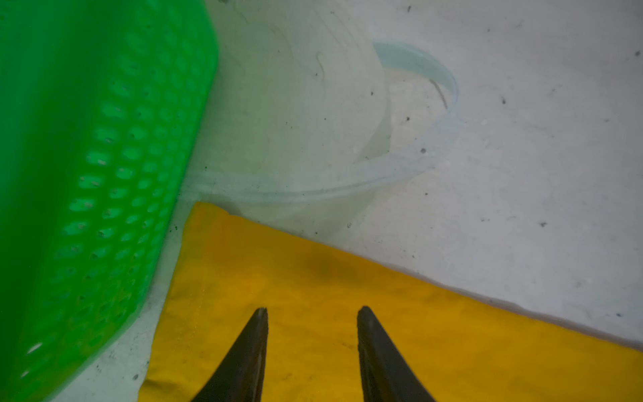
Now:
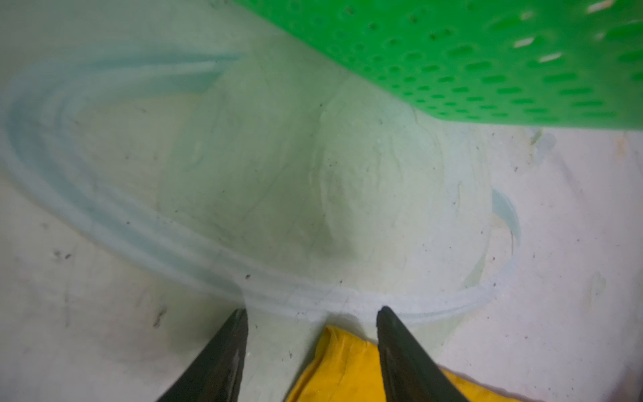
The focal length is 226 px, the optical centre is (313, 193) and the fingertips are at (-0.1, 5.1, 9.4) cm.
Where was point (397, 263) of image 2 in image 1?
[259, 144]
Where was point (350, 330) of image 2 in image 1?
[223, 207]
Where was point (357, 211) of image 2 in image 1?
[207, 109]
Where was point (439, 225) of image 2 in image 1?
[302, 101]
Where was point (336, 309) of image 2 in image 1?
[207, 190]
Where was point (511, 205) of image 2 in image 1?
[417, 50]
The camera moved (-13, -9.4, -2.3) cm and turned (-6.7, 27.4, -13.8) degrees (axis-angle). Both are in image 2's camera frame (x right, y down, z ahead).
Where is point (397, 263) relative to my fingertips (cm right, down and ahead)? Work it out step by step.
Same point in image 1: (259, 144)
Lens distortion: small
Corrected for the turn = (259, 144) rotated by (6.7, -27.4, 13.8) degrees = (137, 66)
Shift in x = 137 − 397 = -260 px
Pixels from centre = 137 − 313 = -176 px
Depth = (focal length × move right − pixels from centre × move ahead) / shift = (226 × (-13) − (-176) × (-2.3)) / (-260) = (-2938 − 404.8) / (-260) = -3342.8 / (-260) = 12.9 cm
Right of the camera ≈ 4.7 cm
Down from the camera ≈ 3.7 cm
From the fingertips = (right, down, depth) − fingertips = (4.7, 3.7, 12.9) − (-0.1, 5.1, 9.4) = (4.8, -1.4, 3.5) cm
Between the fingers? no
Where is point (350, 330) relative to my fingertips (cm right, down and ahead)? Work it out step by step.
Same point in image 1: (223, 207)
Lens distortion: small
Corrected for the turn = (223, 207) rotated by (6.7, -27.4, 13.8) degrees = (54, 132)
Shift in x = 54 − 350 = -296 px
Pixels from centre = 54 − 313 = -259 px
Depth = (focal length × move right − pixels from centre × move ahead) / shift = (226 × (-13) − (-259) × (-2.3)) / (-296) = (-2938 − 595.7) / (-296) = -3533.7 / (-296) = 11.9 cm
Right of the camera ≈ 1.9 cm
Down from the camera ≈ 6.7 cm
From the fingertips = (right, down, depth) − fingertips = (1.9, 6.7, 11.9) − (-0.1, 5.1, 9.4) = (2.0, 1.6, 2.5) cm
Between the fingers? no
